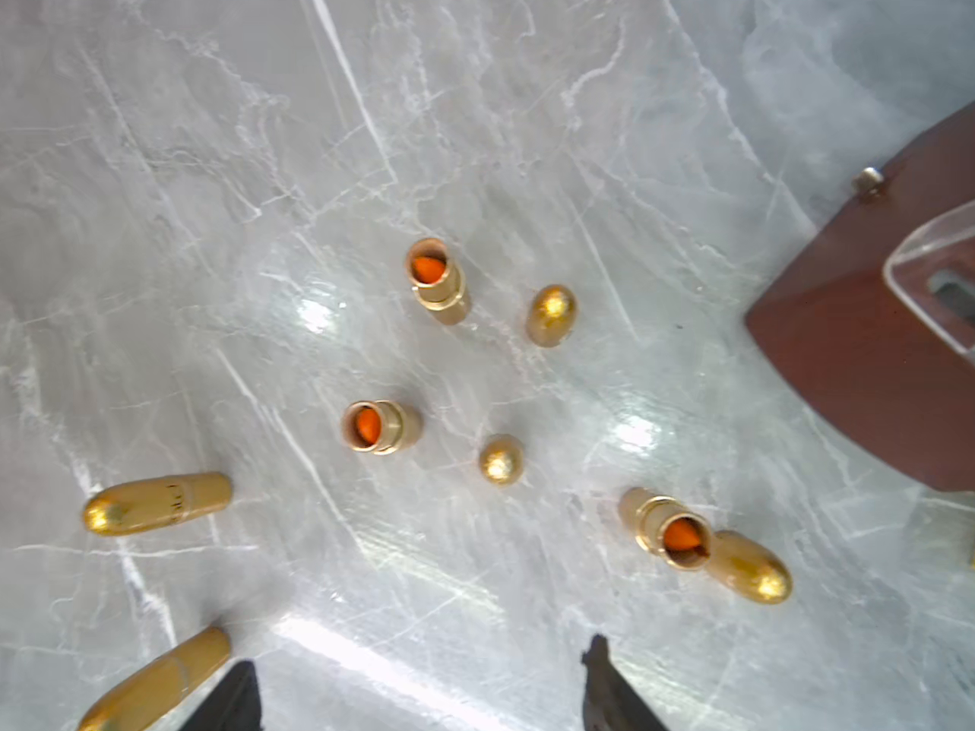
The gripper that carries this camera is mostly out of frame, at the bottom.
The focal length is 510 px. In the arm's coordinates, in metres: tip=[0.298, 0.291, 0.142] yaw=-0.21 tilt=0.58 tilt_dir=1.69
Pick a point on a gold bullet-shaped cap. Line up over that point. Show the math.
Gold bullet-shaped cap: at (136, 704)
Going straight down, the gripper lands at: (486, 550)
Offset right in the picture ≈ -0.122 m
Offset up in the picture ≈ -0.046 m
Picture right, in the arm's axes = (cos(yaw), sin(yaw)) = (cos(-0.21), sin(-0.21)) = (0.978, -0.208)
Picture up, in the arm's axes = (-sin(yaw), cos(yaw)) = (0.208, 0.978)
Move = offset right × picture right + offset up × picture up = -0.122 × (0.978, -0.208) + (-0.046) × (0.208, 0.978) = (-0.129, -0.020) m
Goal = tip + move = (0.298, 0.291) + (-0.129, -0.020) = (0.169, 0.271) m
Length of the move = √((-0.129)² + (-0.020)²) = 0.131 m
Already lined up (within 0.02 m)? 0.131 ≥ 0.02, so no
